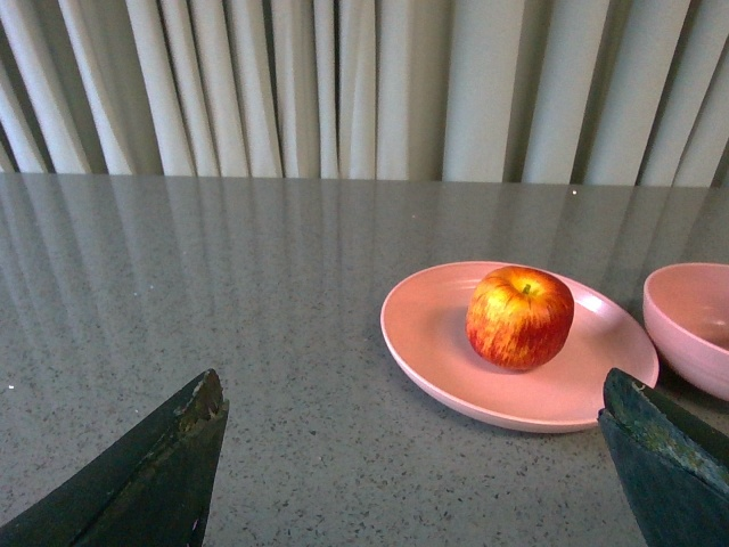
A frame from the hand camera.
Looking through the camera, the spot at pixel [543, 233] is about 0.560 m away.
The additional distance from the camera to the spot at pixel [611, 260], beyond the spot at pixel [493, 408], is 0.205 m.
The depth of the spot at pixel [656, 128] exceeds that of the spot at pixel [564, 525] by 0.461 m.
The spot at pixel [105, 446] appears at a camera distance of 0.267 m.
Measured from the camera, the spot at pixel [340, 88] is 0.659 m away.
